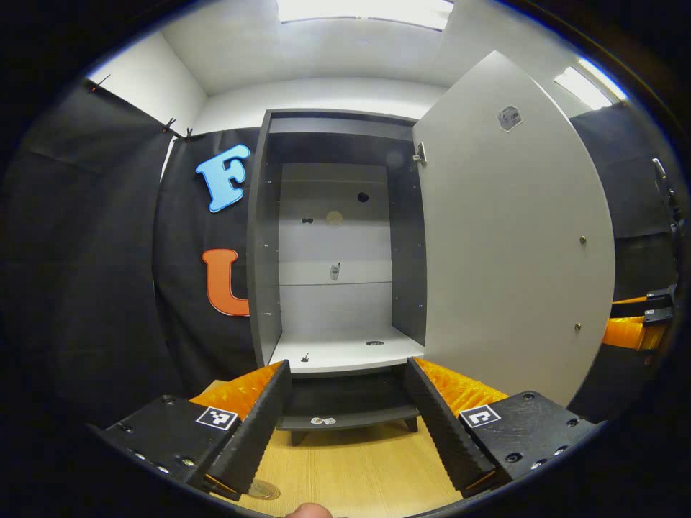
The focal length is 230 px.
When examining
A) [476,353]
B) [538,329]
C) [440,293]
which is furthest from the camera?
[440,293]

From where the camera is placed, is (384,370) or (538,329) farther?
(384,370)

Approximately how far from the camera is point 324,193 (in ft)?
2.333

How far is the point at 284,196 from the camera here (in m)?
0.691

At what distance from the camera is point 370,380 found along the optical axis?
62.4cm

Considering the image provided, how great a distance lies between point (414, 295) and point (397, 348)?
0.154 meters

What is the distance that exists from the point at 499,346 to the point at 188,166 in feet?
4.286

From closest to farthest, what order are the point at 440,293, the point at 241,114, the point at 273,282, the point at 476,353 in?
1. the point at 476,353
2. the point at 440,293
3. the point at 273,282
4. the point at 241,114

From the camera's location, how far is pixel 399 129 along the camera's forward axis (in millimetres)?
472

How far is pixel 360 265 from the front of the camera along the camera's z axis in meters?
0.711

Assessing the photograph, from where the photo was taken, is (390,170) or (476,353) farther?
(390,170)

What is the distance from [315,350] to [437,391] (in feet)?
1.509

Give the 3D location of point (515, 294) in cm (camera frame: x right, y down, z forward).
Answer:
(21.8, 5.2, 23.5)

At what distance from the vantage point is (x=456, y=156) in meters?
0.335

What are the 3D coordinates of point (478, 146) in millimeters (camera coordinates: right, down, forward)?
(205, -201, 274)

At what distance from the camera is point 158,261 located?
757 millimetres

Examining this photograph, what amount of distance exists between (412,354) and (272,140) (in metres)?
0.645

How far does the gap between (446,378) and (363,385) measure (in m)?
0.598

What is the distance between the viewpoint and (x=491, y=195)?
271 mm

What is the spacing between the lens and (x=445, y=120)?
341mm

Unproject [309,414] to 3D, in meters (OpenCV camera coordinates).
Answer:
(-0.093, 0.436, 0.440)

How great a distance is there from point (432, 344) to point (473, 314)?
154 mm

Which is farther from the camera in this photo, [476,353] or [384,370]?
[384,370]
